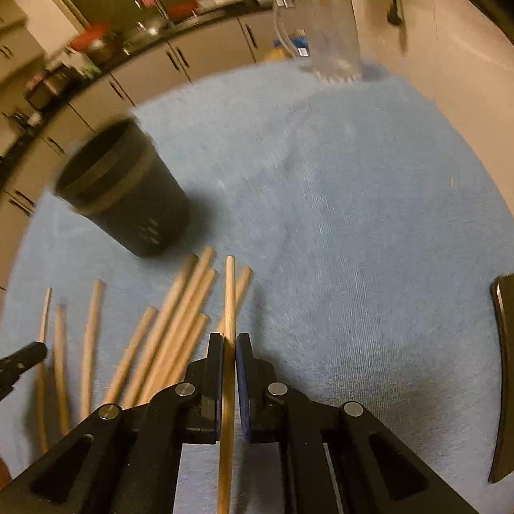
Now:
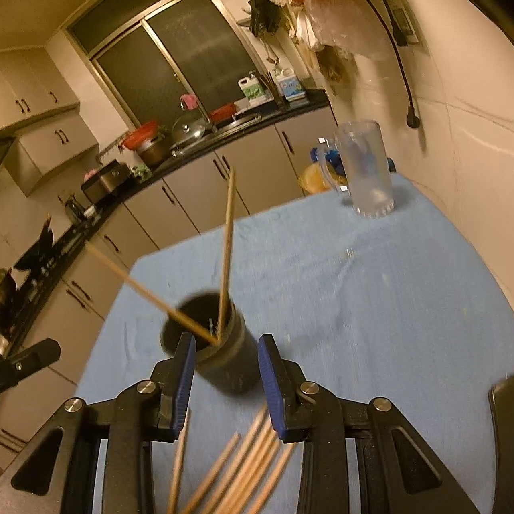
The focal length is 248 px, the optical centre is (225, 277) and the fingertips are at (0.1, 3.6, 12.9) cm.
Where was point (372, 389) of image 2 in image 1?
[332, 246]
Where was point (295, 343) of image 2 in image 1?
[230, 189]
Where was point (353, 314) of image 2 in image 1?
[307, 158]
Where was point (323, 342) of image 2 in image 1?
[266, 186]
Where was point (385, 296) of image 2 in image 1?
[348, 145]
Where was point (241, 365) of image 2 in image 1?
[152, 206]
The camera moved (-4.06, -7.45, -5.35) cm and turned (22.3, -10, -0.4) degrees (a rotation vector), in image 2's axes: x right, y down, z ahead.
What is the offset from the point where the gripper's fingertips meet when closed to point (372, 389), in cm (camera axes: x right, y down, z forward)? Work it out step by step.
In image 1: (332, 246)
Lens distortion: too large to triangulate
Depth by eye ≈ 20.2 cm
Right of the camera ≈ 15.1 cm
Down from the camera ≈ 11.5 cm
From the fingertips = (right, down, depth) − fingertips = (15.1, 11.5, 20.2) − (0.1, 3.6, 12.9) = (15.0, 7.9, 7.3) cm
Would closing now pinch that exact spot? no
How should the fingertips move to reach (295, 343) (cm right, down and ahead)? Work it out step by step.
In image 1: (230, 189)
Lens distortion: too large to triangulate
Depth by eye ≈ 28.8 cm
Right of the camera ≈ 8.6 cm
Down from the camera ≈ 8.1 cm
From the fingertips = (right, down, depth) − fingertips = (8.6, 8.1, 28.8) − (0.1, 3.6, 12.9) = (8.5, 4.5, 15.9) cm
Would closing now pinch that exact spot? no
